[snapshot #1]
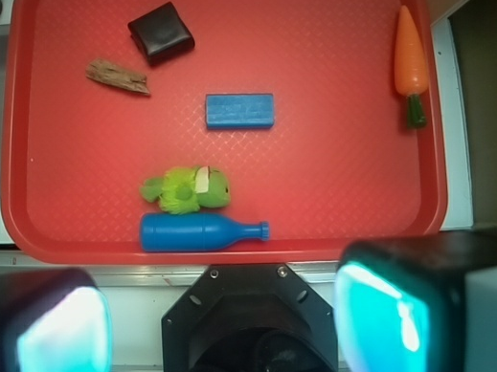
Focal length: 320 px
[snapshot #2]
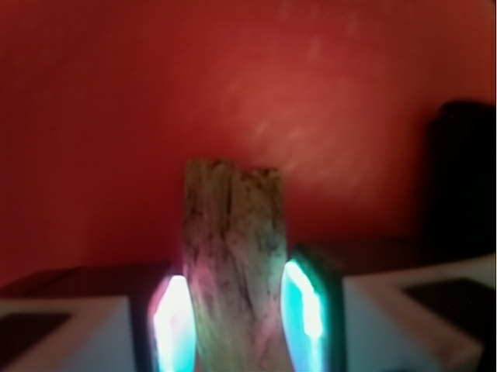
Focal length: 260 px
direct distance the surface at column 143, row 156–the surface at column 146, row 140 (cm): 0.5
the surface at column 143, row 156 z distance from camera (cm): 7.8
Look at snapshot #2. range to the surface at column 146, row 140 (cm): 7.7
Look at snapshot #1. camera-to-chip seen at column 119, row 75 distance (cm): 28.2
